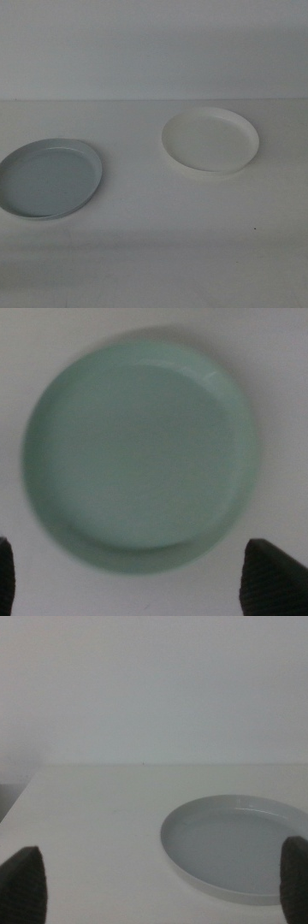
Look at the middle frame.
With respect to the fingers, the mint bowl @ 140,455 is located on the right.
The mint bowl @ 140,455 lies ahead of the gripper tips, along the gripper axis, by 204 millimetres.
